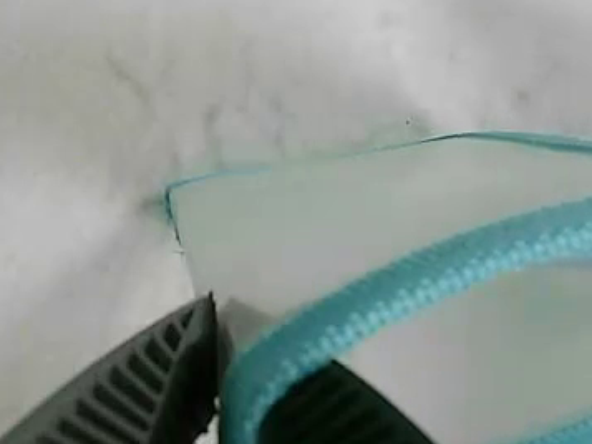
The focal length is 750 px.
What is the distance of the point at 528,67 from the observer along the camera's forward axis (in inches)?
12.36

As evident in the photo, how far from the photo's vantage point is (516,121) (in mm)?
311

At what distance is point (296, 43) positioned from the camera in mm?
307

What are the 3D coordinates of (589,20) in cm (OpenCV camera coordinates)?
(12.3, -8.5, 31.8)

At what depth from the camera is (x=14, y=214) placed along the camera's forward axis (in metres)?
0.290

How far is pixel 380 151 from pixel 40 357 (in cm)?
15.5

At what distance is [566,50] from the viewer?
316 mm

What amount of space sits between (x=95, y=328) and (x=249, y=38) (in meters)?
0.132

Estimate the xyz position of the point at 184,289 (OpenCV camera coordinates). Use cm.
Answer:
(-4.3, 2.6, 29.3)

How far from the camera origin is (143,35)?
0.992 feet

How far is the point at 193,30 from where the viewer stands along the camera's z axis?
0.304 m

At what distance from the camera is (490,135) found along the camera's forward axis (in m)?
0.309

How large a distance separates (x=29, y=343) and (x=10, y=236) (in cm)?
4.2

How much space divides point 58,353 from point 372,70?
0.551 ft

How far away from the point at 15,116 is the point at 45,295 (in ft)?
0.239

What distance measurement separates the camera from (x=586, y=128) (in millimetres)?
313

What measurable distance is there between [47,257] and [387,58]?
0.159m

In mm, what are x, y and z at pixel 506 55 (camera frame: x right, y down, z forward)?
(88, -70, 314)
